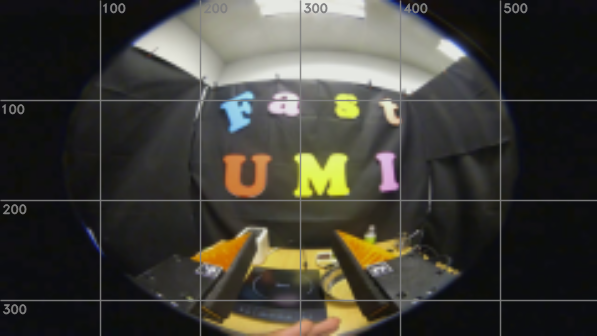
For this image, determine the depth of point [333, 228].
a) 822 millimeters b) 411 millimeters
a
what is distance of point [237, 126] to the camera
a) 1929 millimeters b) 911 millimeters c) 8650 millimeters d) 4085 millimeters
b
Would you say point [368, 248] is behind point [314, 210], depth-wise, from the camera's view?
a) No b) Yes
a
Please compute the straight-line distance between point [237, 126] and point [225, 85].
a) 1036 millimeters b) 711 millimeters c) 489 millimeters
c
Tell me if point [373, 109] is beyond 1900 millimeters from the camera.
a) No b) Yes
a
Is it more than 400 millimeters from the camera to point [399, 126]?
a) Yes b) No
a
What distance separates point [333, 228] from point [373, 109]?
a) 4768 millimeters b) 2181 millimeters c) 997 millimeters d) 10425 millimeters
c
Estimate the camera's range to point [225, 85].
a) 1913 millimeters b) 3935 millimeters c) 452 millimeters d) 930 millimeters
d
